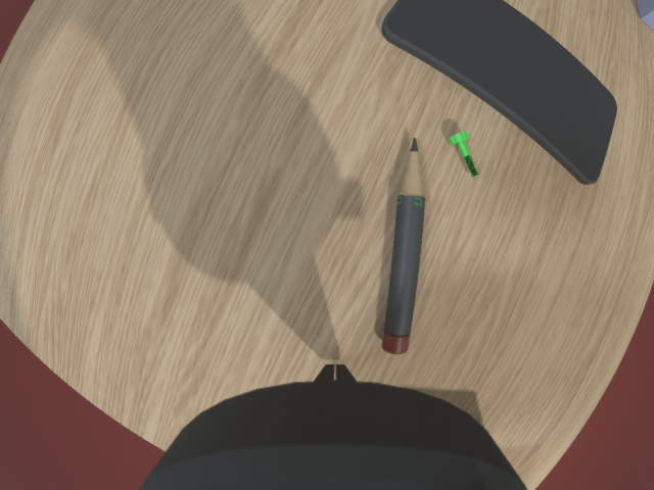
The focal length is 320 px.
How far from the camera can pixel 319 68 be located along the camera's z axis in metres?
0.135

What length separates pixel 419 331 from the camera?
0.144 meters

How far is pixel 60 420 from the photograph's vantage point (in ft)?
3.060

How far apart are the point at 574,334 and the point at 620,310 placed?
0.045m

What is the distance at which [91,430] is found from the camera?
92.7 cm

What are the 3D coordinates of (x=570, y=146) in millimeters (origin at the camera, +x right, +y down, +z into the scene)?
(126, -51, 127)

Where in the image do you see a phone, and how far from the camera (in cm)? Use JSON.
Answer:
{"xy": [513, 74], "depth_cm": 12.5}

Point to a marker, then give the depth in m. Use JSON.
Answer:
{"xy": [405, 258], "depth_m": 0.129}

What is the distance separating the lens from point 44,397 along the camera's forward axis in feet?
3.041

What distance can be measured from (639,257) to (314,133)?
21.8 cm

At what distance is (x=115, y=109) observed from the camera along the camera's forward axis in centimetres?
13.9

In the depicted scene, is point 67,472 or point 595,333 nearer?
point 595,333

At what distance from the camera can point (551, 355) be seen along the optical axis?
0.143m

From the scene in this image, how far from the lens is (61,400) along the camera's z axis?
922 millimetres

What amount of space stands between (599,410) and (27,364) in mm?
2517

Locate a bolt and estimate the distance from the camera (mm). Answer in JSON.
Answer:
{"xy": [464, 150], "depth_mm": 130}

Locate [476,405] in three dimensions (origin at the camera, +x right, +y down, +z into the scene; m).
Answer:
(0.082, 0.088, 0.146)

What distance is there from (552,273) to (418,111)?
109mm

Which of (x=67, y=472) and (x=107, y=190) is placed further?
(x=67, y=472)
